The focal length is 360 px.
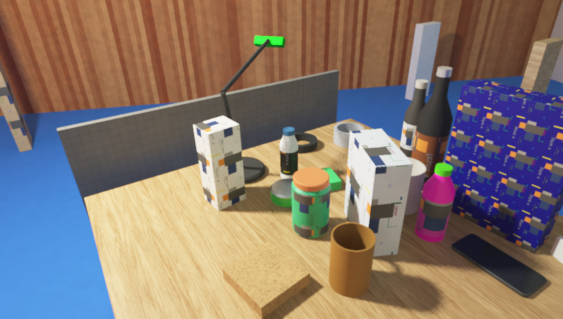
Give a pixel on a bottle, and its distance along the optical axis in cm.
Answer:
(434, 125), 81.8 cm

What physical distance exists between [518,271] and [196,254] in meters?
0.611

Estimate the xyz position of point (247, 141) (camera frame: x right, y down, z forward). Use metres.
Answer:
(-0.118, -0.061, 1.229)

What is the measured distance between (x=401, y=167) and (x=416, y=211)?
0.879ft

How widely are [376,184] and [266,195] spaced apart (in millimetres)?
349

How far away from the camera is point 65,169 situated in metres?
2.339

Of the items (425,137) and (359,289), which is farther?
(425,137)

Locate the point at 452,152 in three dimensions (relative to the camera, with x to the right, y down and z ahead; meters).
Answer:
(0.372, -0.015, 0.776)

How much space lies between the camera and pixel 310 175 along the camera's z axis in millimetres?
728

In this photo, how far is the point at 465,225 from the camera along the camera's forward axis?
2.568ft

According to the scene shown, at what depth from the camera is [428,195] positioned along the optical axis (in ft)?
2.296

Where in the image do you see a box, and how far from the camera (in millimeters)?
(377,187), 626 millimeters

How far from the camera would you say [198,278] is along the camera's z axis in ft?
2.201

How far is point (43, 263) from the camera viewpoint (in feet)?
5.239

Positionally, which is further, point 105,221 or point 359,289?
point 105,221

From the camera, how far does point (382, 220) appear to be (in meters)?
0.665

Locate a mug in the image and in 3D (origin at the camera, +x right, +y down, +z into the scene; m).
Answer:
(350, 262), at (0.113, 0.169, 0.585)

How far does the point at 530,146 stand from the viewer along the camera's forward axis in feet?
2.123

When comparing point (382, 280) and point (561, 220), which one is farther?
point (561, 220)

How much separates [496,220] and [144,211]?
78.6cm
